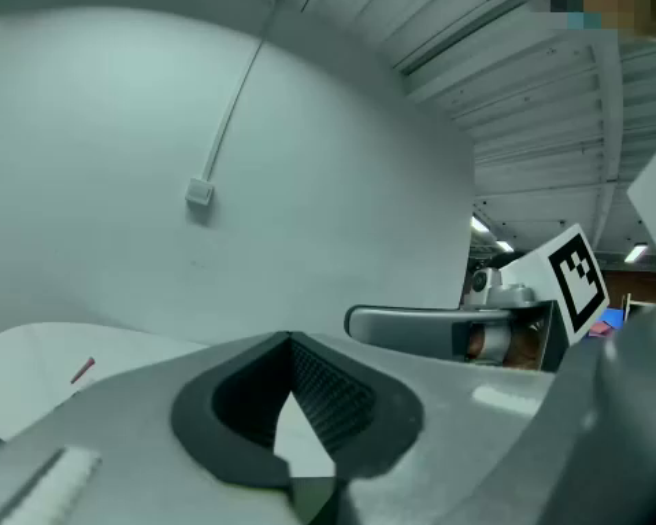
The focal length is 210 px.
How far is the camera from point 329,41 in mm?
785

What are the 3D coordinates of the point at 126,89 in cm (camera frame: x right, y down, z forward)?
(-76.6, -66.3, 39.3)

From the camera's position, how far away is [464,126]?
4.813ft

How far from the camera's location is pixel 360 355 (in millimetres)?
90

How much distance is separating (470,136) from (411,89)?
3.071ft

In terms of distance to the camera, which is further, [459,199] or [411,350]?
[459,199]

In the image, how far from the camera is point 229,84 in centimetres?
60.1

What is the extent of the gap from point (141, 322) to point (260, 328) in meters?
0.48

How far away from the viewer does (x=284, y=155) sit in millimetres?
778

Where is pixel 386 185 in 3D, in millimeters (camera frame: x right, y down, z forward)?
(335, -412, 1094)

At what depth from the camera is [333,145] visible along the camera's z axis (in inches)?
35.05

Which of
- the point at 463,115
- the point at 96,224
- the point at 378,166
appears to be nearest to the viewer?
the point at 96,224

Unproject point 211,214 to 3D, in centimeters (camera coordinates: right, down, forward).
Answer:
(-43.0, -17.2, 67.4)

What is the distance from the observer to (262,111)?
69.5cm

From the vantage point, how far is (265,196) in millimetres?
767

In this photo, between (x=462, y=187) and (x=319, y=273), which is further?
(x=462, y=187)

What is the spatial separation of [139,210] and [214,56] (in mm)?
745

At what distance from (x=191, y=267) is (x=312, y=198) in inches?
22.90

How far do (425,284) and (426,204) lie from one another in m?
0.52

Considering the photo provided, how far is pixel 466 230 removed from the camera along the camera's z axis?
162.8 centimetres

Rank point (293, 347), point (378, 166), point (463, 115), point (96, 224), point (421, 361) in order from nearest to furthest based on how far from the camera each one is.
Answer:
point (421, 361), point (293, 347), point (96, 224), point (378, 166), point (463, 115)

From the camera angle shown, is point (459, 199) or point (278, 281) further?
point (459, 199)

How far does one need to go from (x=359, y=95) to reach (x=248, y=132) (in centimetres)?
68.4
